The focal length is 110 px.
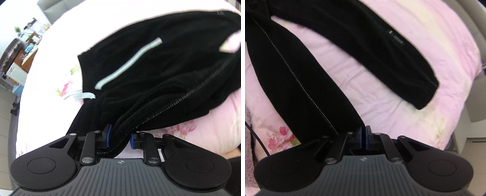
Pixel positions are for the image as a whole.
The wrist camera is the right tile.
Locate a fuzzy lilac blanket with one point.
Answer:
[248, 143]

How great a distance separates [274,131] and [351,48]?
0.256 meters

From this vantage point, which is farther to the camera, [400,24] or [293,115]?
[400,24]

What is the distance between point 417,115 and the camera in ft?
0.947

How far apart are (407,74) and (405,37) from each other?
0.160 meters

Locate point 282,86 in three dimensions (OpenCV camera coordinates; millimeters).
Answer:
(-167, -30, 182)

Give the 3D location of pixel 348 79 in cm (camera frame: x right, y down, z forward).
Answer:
(-3.6, -4.8, 24.4)

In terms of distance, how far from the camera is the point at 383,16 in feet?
1.061

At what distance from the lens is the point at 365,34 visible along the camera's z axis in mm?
266

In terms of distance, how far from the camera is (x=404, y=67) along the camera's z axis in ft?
0.916

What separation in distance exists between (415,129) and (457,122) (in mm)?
298

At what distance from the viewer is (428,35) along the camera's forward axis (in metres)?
0.379

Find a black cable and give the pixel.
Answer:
(258, 138)

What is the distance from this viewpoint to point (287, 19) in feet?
0.674

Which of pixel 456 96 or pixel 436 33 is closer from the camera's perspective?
pixel 456 96

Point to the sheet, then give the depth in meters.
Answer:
(380,98), 0.263 meters

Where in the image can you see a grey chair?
(477, 98)

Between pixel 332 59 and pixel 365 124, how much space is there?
0.163 meters

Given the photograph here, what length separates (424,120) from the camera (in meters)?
0.293

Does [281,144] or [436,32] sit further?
[436,32]

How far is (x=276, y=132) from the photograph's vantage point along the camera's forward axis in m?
0.171
